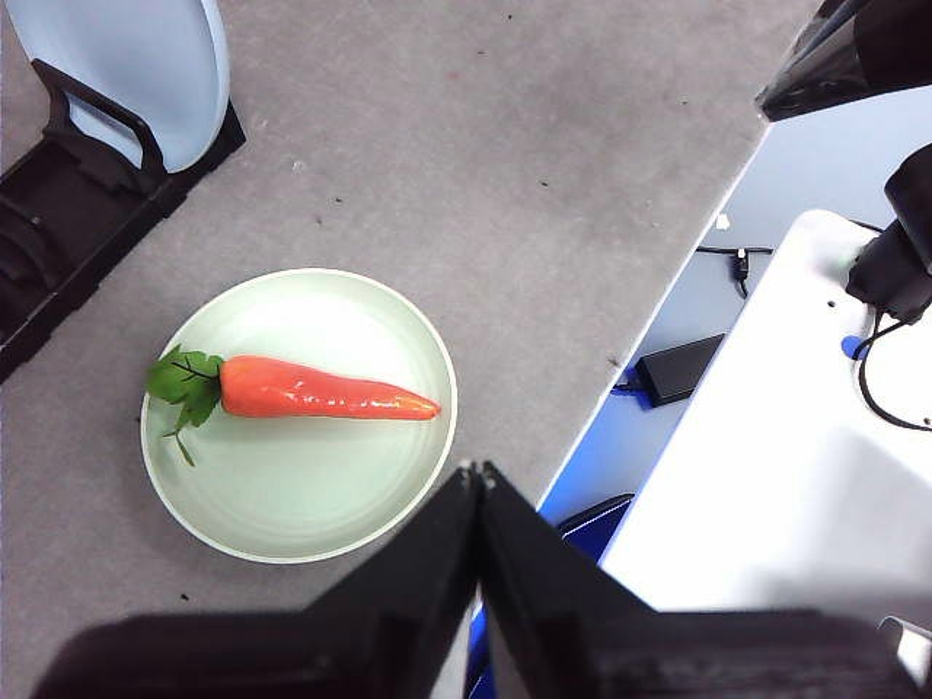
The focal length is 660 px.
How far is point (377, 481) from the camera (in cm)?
43.4
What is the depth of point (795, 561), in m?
0.427
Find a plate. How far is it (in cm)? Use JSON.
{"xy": [280, 488], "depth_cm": 42.9}
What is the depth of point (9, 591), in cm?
40.4
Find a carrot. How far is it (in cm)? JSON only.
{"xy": [254, 386], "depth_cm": 41.2}
